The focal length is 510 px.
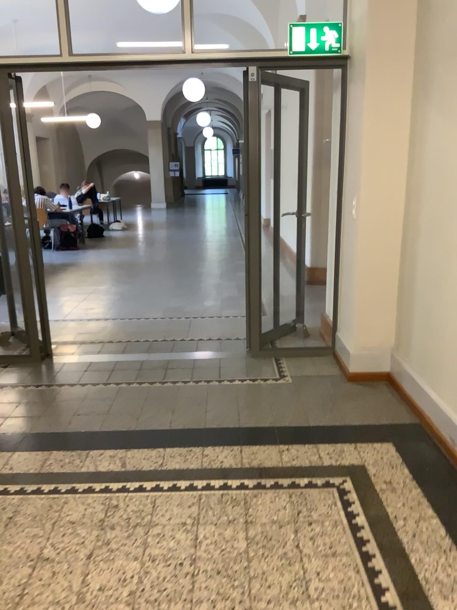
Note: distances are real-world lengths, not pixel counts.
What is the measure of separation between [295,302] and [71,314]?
224 cm

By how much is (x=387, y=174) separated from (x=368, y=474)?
5.98 ft

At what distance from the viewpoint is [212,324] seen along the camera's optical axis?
473cm

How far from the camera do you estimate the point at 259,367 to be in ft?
12.4

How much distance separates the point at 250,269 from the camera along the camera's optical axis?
3.86 m

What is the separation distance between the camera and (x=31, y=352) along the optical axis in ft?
13.6

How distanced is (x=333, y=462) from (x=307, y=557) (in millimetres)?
680

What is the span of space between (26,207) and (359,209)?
2.47 meters

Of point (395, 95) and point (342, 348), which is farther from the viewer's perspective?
point (342, 348)

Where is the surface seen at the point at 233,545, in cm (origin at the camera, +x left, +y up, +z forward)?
(-2, -97, 200)

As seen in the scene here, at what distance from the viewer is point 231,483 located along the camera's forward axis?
2.40 meters

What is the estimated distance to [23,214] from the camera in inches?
154

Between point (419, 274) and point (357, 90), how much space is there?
1.22 m

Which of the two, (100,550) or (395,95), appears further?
(395,95)

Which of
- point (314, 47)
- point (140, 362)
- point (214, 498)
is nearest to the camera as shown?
point (214, 498)

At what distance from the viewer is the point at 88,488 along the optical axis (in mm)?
2371

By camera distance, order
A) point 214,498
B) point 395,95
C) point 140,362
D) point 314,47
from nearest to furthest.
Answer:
point 214,498, point 395,95, point 314,47, point 140,362

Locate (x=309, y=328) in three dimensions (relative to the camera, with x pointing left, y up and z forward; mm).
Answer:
(-724, -269, 4500)

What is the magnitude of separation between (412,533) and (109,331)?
10.4 feet

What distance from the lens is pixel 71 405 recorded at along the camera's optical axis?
322cm

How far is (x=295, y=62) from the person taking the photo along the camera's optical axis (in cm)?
346

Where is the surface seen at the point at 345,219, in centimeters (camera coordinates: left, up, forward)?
(-84, 56, 363)

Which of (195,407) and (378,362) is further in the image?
(378,362)
